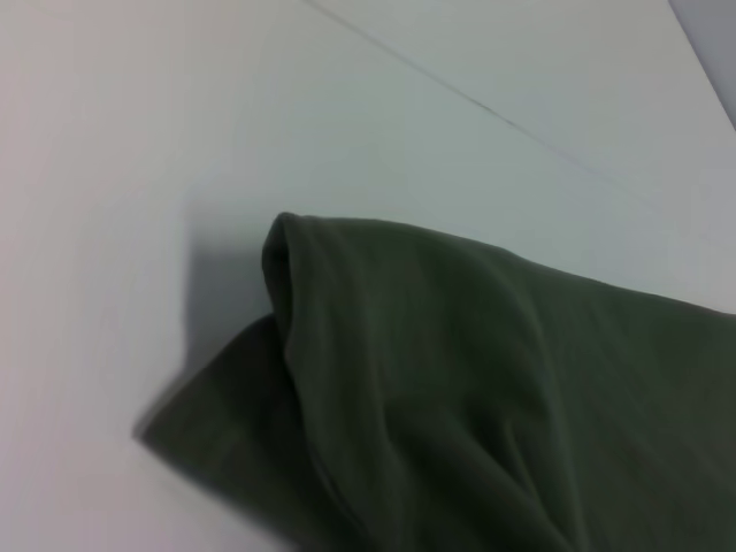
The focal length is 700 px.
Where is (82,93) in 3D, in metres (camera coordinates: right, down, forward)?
(-0.083, -0.056, 0.212)

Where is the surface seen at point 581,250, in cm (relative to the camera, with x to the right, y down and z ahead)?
(12.6, -1.7, 40.0)

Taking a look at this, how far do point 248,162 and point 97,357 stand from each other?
3.82 inches

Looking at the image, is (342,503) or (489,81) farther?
(489,81)

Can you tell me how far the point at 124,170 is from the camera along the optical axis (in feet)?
0.69

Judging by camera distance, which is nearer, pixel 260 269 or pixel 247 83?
pixel 260 269

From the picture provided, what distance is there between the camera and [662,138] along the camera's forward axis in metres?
0.64

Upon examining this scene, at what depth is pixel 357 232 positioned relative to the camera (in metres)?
0.26

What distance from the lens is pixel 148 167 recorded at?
216 millimetres

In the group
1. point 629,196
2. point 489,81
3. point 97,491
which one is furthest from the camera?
point 629,196

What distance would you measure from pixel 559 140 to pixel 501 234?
14.7 cm

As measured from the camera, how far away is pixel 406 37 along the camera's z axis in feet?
1.24

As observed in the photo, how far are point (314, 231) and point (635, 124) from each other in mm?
452

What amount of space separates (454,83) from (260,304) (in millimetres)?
227

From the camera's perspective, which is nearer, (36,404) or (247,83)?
(36,404)

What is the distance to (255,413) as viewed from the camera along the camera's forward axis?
196 millimetres

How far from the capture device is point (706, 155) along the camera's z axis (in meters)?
0.72

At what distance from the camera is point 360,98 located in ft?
1.04

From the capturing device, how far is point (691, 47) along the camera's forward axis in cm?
95.7

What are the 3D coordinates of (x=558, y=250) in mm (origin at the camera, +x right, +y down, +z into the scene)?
(107, -17, 379)

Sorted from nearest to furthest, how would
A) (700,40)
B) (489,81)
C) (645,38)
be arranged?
(489,81) < (645,38) < (700,40)

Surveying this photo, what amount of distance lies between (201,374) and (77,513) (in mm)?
48

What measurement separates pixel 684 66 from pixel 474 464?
2.629 ft
